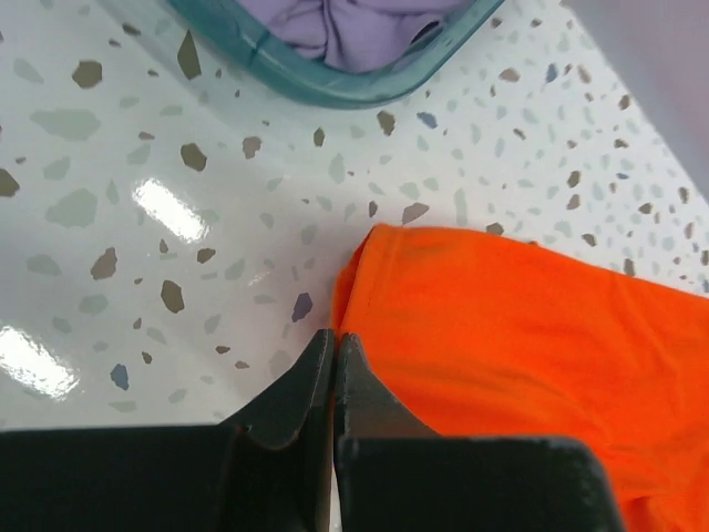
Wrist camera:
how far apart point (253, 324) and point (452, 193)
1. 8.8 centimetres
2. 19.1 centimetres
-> 2
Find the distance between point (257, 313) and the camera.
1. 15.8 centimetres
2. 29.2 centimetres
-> 2
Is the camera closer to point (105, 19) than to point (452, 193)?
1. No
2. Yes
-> 2
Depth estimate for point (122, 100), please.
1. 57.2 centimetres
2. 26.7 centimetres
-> 2
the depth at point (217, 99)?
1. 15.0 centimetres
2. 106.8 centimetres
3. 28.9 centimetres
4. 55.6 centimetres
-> 3
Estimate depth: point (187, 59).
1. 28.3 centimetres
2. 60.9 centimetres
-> 1
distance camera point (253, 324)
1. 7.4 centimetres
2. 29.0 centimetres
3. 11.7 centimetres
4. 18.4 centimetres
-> 2
